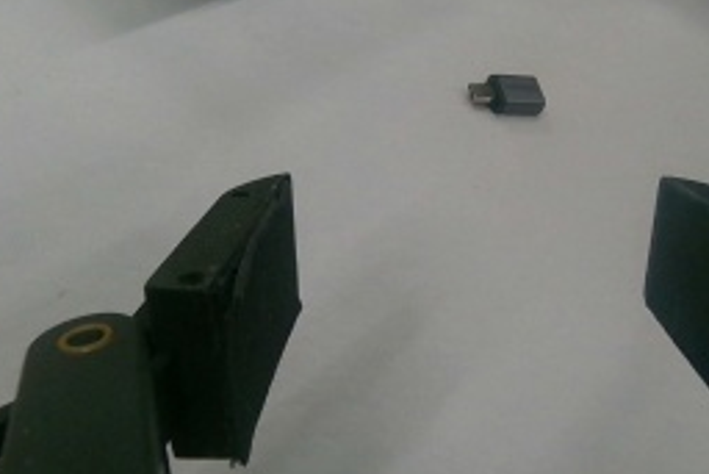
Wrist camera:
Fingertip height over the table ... 5.7 cm
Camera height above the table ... 14.4 cm
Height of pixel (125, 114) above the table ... 0.0 cm
